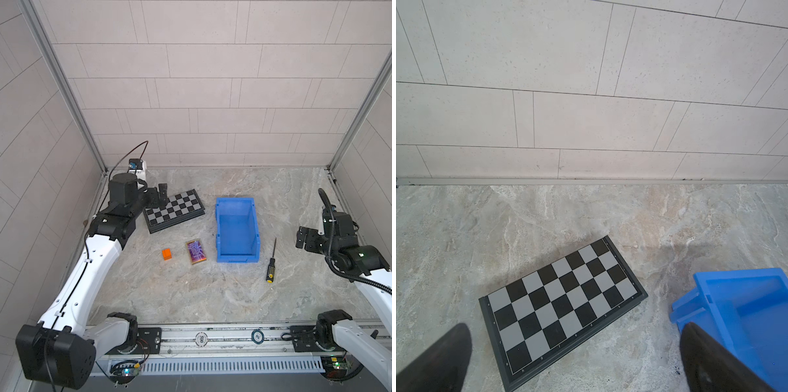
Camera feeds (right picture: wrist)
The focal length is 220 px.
Need to know: does aligning with the bin at (764, 312) require a leftward move of the jaws? Reply YES or NO.
NO
tcp to the checkerboard at (560, 305) along the approach axis, how far
0.179 m
Relative to where the hand is now, is the checkerboard at (560, 305) left or right?
left
Project the fingertip-to-bin at (764, 312) vector onto the approach axis: how long is it?
0.183 m
